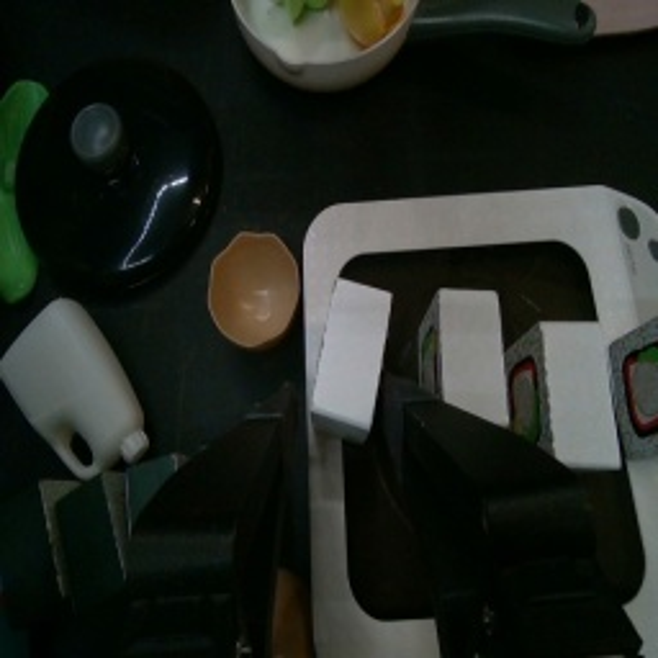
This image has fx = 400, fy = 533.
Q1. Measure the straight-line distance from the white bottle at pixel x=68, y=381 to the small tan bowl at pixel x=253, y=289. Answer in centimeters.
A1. 9.0 cm

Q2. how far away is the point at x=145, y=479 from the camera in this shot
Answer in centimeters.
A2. 16.0 cm

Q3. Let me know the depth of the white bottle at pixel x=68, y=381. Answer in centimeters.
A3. 18.3 cm

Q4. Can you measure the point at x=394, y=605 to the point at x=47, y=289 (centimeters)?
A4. 21.2 cm

